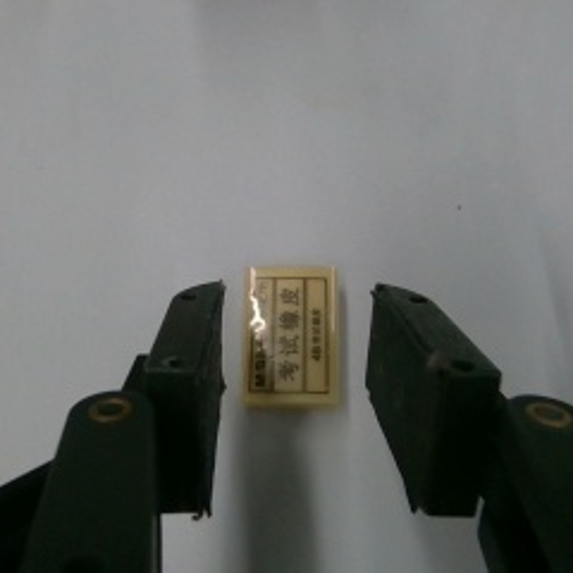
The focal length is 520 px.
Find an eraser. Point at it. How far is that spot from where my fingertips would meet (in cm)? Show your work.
Where the fingertips would meet: pixel (286, 316), depth: about 11.2 cm
Eraser: pixel (290, 335), depth: about 12.1 cm
Ahead = object depth - fingertip depth = 12.1 - 11.2 = 0.9 cm
Right of the fingertips: about 0.2 cm
Down from the fingertips: about 0.5 cm
Straight-line distance = sqrt(ahead^2 + right^2 + down^2) = sqrt(0.9^2 + 0.2^2 + 0.5^2) = 1.0 cm
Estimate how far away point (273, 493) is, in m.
0.122
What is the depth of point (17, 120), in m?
0.164
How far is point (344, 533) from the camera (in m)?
0.118
